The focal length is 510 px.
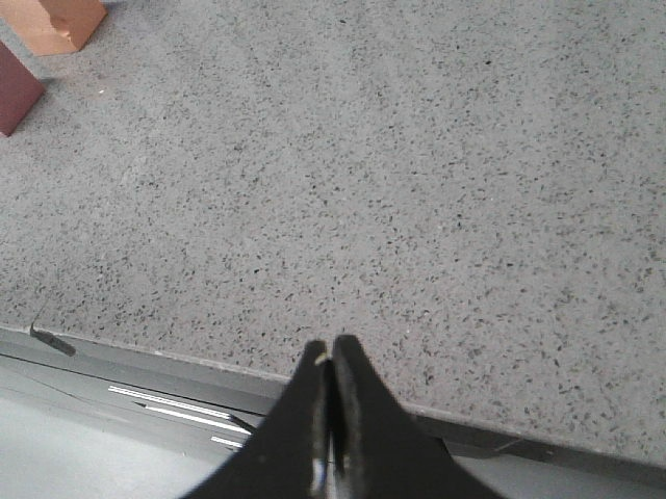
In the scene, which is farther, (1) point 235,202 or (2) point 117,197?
(2) point 117,197

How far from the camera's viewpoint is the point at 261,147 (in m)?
0.341

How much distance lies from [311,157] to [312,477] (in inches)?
10.58

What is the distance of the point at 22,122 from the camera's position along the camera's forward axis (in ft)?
1.483

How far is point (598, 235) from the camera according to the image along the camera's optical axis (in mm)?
236

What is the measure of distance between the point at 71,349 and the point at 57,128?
0.661 feet

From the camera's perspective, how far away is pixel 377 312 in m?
0.247

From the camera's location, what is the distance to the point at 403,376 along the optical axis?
0.742ft

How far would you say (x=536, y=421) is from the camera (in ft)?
0.659

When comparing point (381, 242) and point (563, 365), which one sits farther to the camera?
point (381, 242)

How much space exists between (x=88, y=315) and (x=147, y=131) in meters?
0.153

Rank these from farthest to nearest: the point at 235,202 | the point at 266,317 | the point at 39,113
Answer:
1. the point at 39,113
2. the point at 235,202
3. the point at 266,317

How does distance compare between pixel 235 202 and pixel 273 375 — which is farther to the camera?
pixel 235 202

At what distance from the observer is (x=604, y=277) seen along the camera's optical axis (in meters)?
0.224

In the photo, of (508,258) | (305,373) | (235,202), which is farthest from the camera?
(235,202)

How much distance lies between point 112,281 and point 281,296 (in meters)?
0.114

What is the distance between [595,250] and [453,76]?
14.6 cm

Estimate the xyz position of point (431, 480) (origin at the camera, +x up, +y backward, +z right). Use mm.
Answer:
(-30, -63, 12)

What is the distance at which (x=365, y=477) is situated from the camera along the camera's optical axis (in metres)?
0.064

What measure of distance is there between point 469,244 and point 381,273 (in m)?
0.046

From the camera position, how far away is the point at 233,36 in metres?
0.427

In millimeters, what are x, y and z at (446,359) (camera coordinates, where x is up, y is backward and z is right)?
(-53, -225, 51)

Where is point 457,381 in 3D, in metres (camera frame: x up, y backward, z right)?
(-0.061, -0.218, 0.054)
